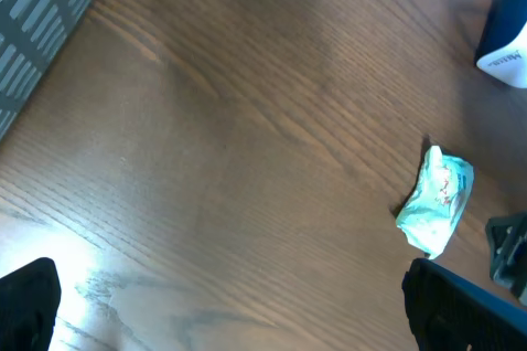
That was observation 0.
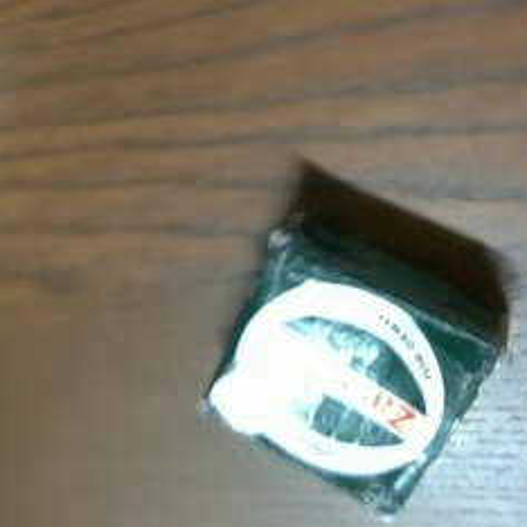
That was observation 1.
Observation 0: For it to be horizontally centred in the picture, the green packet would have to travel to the left.
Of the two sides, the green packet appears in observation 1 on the right.
